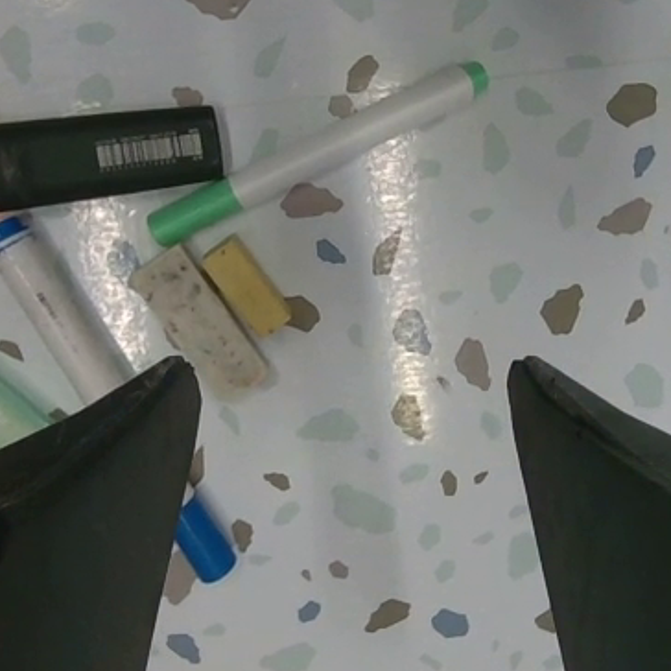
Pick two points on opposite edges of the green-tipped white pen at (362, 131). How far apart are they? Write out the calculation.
Actual size ≈ 12.4 cm
Edge pixels: (152, 237), (485, 71)
Apparent size = √((485 − 152)² + (237 − 71)²) = 372 px
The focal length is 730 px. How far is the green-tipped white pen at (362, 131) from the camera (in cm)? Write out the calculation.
Distance = focal length × actual size ÷ apparent size = 730 × 12.4 ÷ 372 = 24.3 cm
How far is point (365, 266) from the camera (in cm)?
25.7
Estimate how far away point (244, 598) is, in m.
0.275
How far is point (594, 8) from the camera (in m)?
0.249
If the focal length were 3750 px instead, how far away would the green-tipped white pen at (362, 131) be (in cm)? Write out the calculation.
Distance = focal length × actual size ÷ apparent size = 3750 × 12.4 ÷ 372 = 125.0 cm
